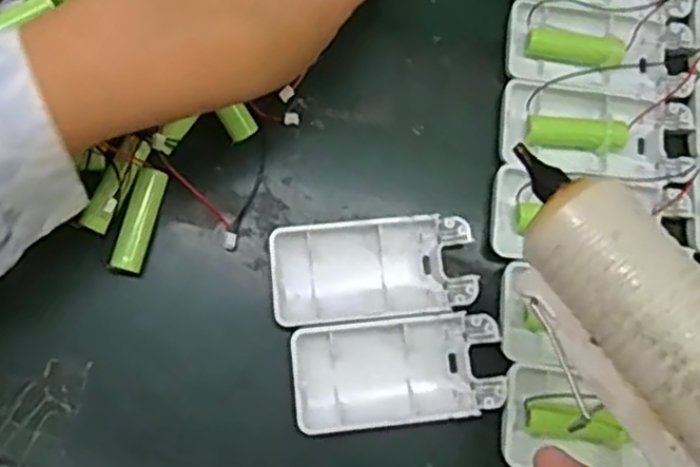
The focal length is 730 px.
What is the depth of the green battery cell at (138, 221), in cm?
34.9
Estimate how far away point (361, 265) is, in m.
0.34
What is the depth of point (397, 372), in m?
0.33
